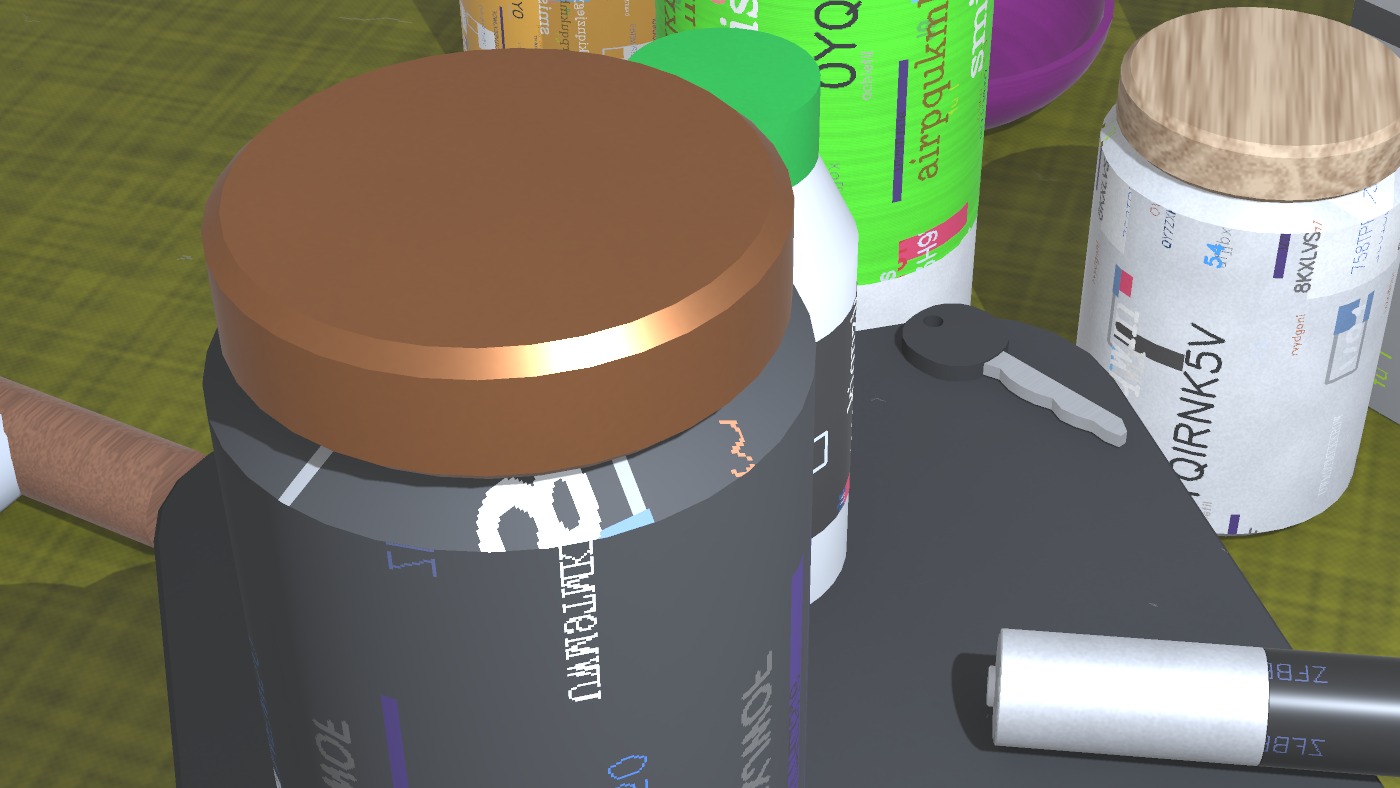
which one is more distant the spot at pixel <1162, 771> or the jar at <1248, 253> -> the jar at <1248, 253>
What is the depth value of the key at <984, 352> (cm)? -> 42.8 centimetres
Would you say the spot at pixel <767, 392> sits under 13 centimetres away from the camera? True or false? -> false
